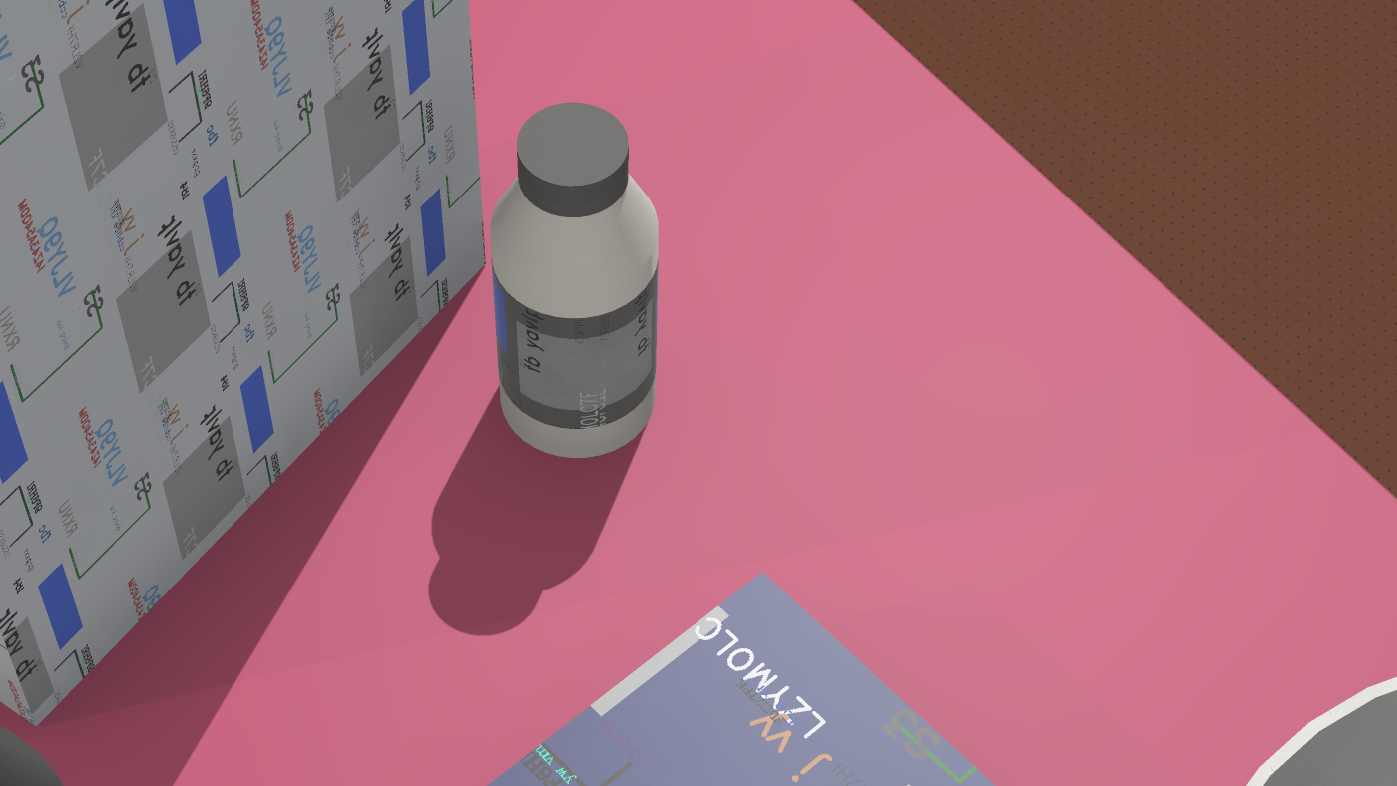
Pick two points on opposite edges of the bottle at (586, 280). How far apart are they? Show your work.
Real size: about 4.6 cm
Edges: (493, 280), (657, 280)
Apparent size = 657 - 493 = 164 px
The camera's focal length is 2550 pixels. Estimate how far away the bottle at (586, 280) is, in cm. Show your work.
Distance = focal length * real size / apparent size = 2550 * 4.6 / 164 = 71.5 cm
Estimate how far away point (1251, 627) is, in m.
0.732
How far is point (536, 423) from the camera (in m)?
0.752
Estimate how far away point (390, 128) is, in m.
0.708
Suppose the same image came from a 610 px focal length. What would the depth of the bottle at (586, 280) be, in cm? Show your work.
Distance = focal length * real size / apparent size = 610 * 4.6 / 164 = 17.1 cm
